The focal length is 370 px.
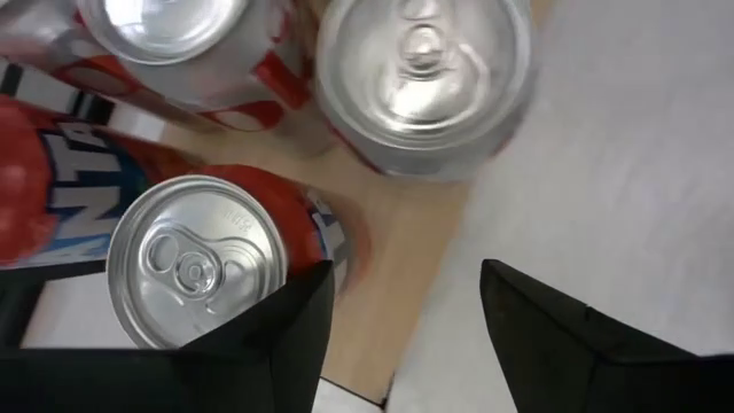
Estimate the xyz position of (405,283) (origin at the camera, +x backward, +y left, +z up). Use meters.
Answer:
(-0.214, -0.020, -0.042)

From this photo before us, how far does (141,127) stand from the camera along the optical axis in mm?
288

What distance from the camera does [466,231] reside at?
0.840 feet

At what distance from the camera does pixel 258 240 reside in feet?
0.333

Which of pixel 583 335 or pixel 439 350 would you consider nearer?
pixel 583 335

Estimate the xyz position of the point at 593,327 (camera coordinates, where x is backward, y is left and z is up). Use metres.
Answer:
(-0.065, -0.040, -0.021)

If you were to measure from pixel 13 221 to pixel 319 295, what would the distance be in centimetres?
11.3

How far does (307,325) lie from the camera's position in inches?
3.04

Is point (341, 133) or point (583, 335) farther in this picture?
point (341, 133)

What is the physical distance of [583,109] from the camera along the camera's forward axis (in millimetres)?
248

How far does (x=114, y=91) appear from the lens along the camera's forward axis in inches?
6.32

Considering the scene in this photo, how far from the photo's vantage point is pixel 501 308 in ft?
0.295

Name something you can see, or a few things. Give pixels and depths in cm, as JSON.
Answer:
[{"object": "red can", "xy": [201, 258], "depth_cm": 10.2}, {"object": "silver-topped can", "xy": [422, 79], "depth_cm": 9.5}]

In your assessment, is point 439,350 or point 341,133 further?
point 439,350

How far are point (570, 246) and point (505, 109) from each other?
7.51 inches

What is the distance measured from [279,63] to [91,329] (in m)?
0.293

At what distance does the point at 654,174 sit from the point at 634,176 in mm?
12

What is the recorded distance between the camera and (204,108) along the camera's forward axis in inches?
5.03
